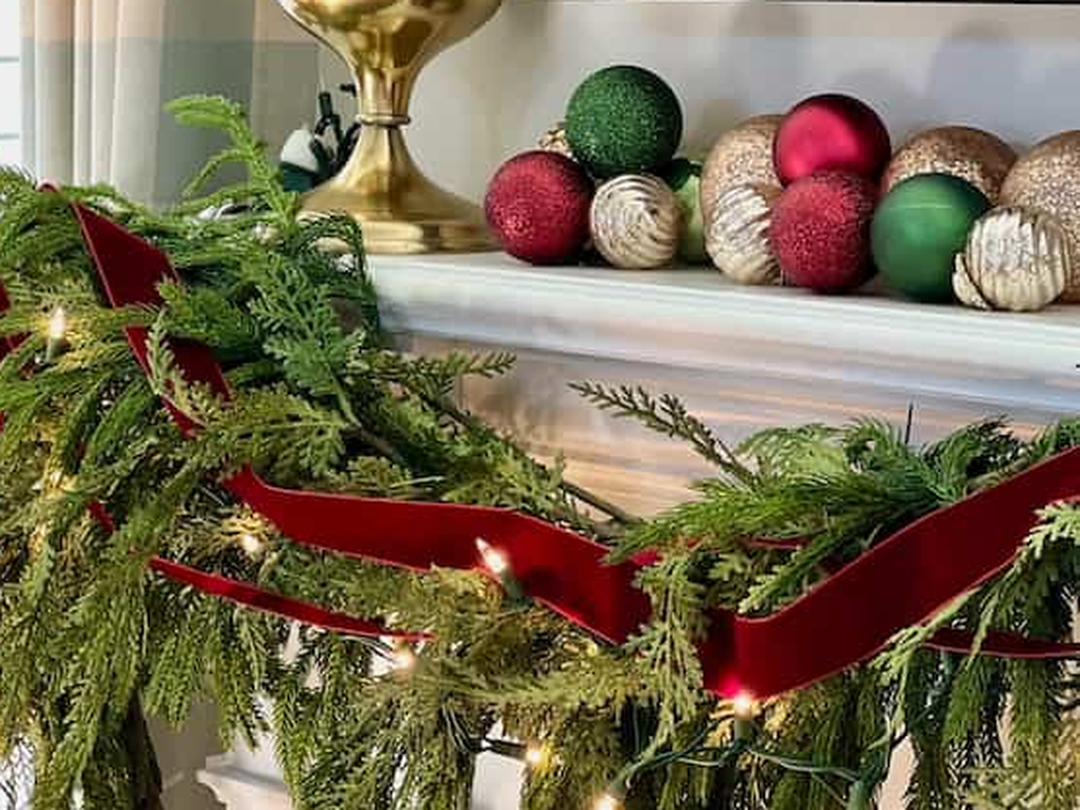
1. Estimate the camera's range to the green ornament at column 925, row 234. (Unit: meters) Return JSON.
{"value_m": 2.061}
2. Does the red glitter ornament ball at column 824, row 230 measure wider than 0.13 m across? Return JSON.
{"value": false}
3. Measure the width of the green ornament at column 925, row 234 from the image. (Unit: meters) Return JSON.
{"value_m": 0.074}
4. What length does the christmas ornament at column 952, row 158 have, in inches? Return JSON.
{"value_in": 3.0}
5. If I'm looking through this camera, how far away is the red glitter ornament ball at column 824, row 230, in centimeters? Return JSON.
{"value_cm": 210.7}
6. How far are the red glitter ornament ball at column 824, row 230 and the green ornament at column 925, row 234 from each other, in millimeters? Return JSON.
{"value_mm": 71}
